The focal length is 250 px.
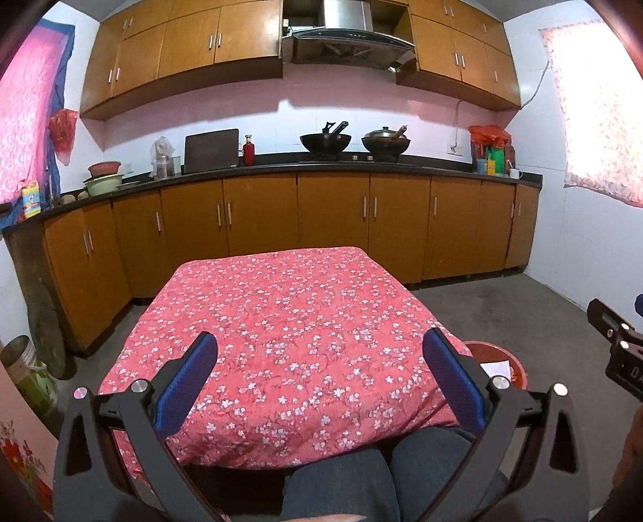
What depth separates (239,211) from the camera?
1189 mm

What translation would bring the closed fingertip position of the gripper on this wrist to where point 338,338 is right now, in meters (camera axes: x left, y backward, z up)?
(-0.027, -0.226, -0.081)

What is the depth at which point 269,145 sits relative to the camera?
159.2 centimetres

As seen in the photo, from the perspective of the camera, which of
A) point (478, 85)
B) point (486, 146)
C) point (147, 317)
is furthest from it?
point (486, 146)

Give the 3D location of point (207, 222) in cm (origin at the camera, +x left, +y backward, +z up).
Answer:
(59.0, -118.3, 20.0)

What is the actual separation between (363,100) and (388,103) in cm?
20.5

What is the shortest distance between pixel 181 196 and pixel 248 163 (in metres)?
0.60

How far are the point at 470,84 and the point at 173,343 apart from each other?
7.081 feet

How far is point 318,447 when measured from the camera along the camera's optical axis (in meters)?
0.23

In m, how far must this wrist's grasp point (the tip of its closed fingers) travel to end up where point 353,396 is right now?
0.18

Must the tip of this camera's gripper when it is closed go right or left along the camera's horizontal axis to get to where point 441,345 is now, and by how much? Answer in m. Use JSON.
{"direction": "right", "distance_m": 0.053}

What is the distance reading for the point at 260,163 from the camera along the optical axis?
161.5cm

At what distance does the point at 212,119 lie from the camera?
1.46m

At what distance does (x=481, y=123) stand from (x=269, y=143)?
6.257ft

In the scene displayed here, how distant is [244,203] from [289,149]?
0.69 meters

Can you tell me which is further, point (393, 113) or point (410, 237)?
point (393, 113)

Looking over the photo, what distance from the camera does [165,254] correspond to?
1.20 metres

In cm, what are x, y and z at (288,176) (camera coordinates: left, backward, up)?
(16.1, -116.4, 41.6)

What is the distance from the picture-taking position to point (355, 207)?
1260mm

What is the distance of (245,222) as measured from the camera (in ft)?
3.98

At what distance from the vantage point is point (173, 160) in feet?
4.48

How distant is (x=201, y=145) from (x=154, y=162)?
0.36 m

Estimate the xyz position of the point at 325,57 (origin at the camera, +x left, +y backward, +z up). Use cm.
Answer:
(-2.9, -128.9, 141.7)

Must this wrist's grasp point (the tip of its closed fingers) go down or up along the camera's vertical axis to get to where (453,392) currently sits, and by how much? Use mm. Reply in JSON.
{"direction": "down", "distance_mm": 18}

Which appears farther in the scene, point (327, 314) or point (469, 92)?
point (469, 92)

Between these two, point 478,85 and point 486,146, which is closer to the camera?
point 478,85

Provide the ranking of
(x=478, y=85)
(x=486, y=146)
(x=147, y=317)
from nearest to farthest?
(x=147, y=317) < (x=478, y=85) < (x=486, y=146)
